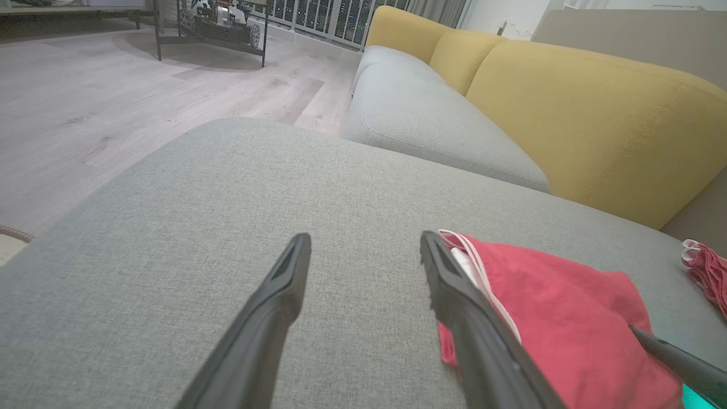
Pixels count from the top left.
Which one is farther, camera-wise: point (601, 332) or point (628, 245)?
A: point (601, 332)
B: point (628, 245)
-> B
Please report the distance between the lens and point (281, 27).
A: 141.9 cm
B: 304.3 cm
-> B
Work out how far point (431, 72) is from the camera's viewpoint.
A: 25.6 cm
B: 86.7 cm
C: 159.4 cm
D: 47.1 cm
-> C
Checking: how far is point (493, 353) from my camera right now?
A: 6.0 cm
B: 3.2 cm
-> A
Estimate the distance between the camera and point (69, 314).
A: 3.0 cm
B: 5.3 cm
C: 16.3 cm
D: 9.2 cm
-> C
